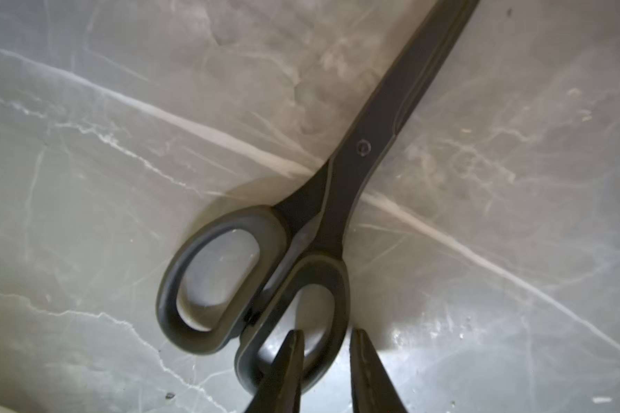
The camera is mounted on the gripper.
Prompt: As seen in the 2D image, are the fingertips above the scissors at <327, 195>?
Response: no

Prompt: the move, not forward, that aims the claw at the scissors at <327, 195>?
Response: 2 millimeters to the right and 55 millimeters up

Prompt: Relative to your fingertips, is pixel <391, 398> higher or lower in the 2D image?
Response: lower

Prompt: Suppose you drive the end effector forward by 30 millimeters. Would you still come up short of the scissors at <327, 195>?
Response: no

